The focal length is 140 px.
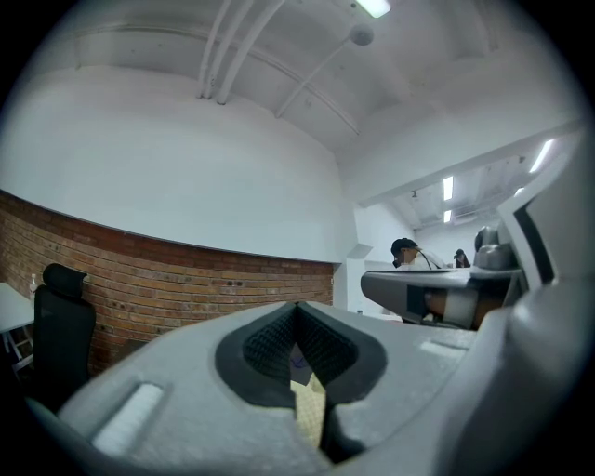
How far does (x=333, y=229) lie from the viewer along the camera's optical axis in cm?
157.3

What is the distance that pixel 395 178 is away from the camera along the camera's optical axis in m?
1.274

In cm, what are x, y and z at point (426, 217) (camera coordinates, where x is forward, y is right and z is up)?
(396.6, 461.0, 65.4)

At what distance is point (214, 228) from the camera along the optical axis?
0.832 m

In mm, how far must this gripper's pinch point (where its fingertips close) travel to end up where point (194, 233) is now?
906

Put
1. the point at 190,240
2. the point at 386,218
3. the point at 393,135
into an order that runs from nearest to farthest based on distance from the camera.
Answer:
the point at 190,240 < the point at 393,135 < the point at 386,218

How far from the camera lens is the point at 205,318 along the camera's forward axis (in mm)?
787

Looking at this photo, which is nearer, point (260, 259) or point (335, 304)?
point (260, 259)

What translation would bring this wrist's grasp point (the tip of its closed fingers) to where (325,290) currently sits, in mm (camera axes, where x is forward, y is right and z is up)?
(1404, 314, -574)

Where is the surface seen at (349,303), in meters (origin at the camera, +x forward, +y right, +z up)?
(1.410, 0.570, -0.755)

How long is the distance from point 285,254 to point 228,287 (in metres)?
0.511

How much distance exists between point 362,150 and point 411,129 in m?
0.678

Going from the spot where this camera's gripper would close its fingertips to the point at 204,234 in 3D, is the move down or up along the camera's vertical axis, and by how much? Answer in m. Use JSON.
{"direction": "up", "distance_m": 0.057}

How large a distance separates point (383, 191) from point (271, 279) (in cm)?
146.8

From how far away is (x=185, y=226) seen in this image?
722mm

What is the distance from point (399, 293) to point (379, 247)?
268.9 centimetres

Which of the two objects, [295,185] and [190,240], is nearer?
[190,240]

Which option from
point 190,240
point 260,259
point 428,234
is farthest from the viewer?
point 428,234

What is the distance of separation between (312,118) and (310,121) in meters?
0.053

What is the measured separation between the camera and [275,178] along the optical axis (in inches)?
47.47

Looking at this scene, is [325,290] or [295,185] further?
[325,290]

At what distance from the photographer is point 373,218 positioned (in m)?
2.394

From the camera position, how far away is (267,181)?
1.148 m

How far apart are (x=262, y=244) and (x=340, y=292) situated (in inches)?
41.73

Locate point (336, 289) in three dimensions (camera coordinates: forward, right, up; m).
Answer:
(1.547, 0.451, -0.635)

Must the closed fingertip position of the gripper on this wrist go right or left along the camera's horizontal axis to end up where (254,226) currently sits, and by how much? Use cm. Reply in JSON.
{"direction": "left", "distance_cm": 32.5}

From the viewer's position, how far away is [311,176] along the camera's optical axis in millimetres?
1531
